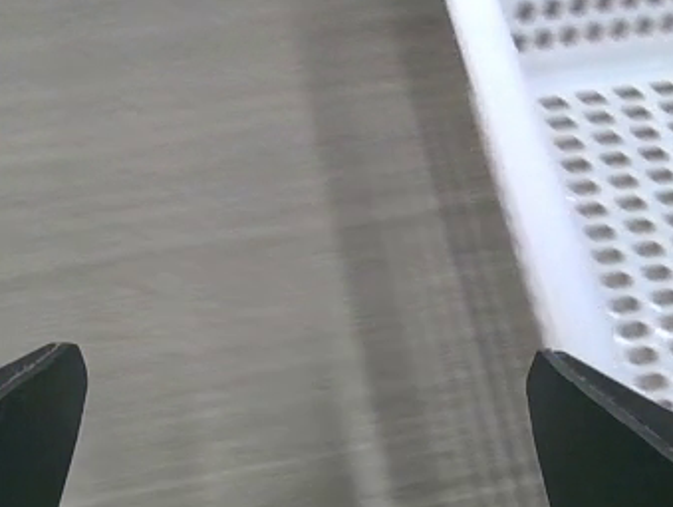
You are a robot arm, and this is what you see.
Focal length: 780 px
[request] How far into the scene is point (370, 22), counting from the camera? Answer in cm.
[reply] 32.5 cm.
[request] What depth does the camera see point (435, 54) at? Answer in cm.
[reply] 32.0 cm.
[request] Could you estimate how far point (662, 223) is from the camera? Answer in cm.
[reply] 29.1 cm.
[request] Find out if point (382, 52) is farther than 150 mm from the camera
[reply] Yes.
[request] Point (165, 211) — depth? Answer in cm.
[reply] 28.4 cm.
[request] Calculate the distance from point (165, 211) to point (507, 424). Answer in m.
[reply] 0.142 m.
